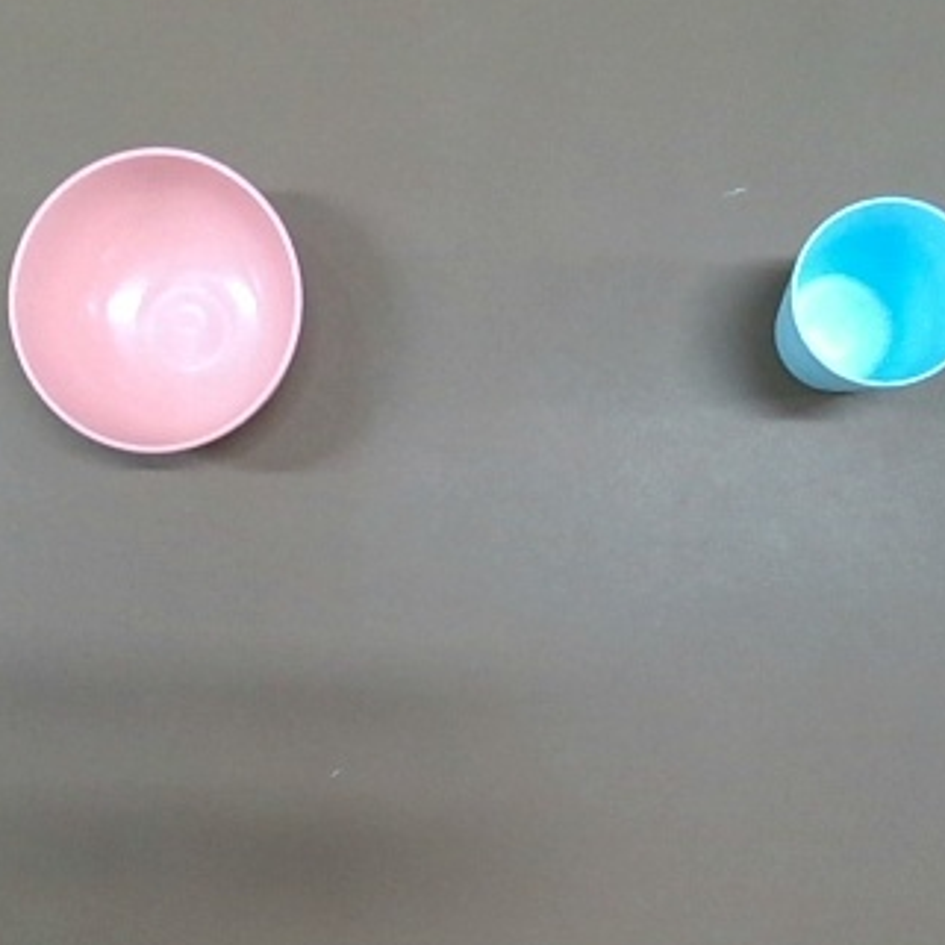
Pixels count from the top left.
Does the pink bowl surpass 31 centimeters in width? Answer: Nope
